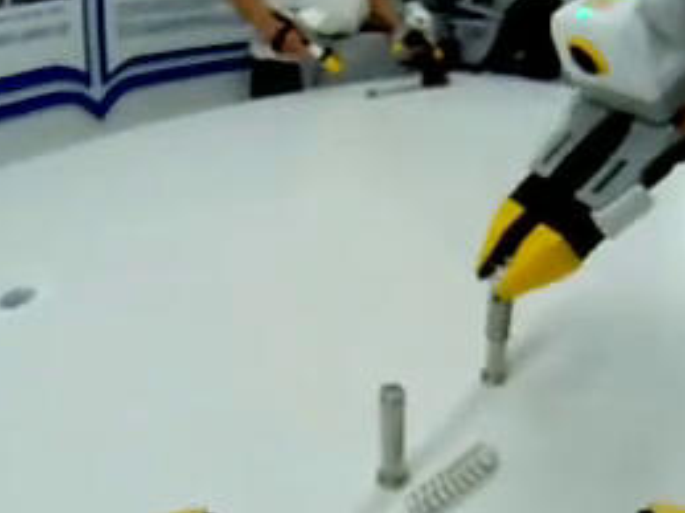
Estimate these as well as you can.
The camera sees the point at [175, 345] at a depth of 38 cm.
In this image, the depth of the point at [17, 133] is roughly 189 cm.
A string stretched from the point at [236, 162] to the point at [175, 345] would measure 47 cm.
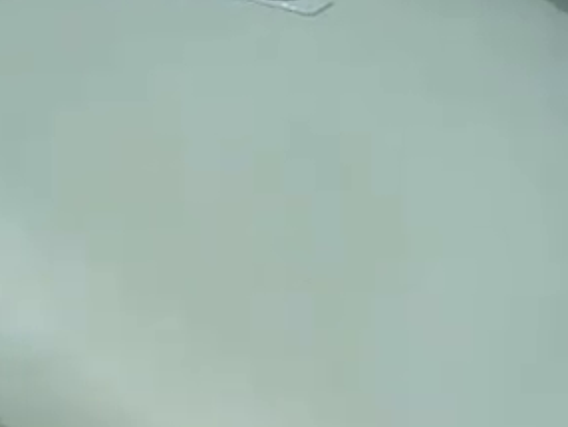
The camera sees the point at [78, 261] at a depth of 15 cm.
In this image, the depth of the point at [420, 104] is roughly 25 cm.
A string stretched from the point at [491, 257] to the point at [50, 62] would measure 30 cm.
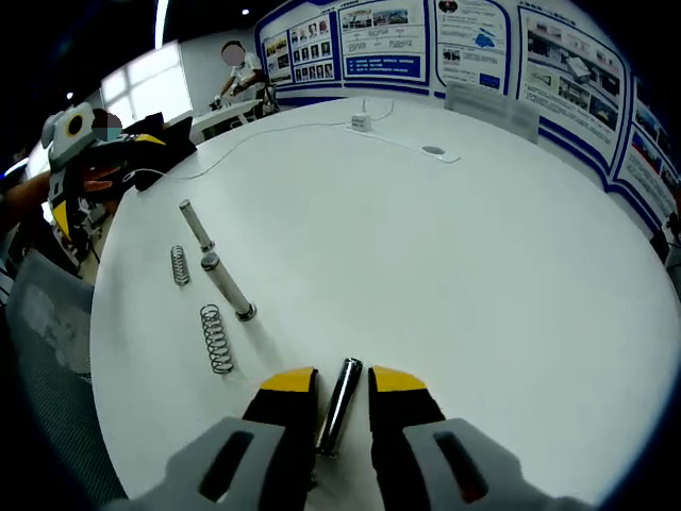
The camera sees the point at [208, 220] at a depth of 24 cm.
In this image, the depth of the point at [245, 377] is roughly 12 cm.
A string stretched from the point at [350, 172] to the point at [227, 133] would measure 61 cm.
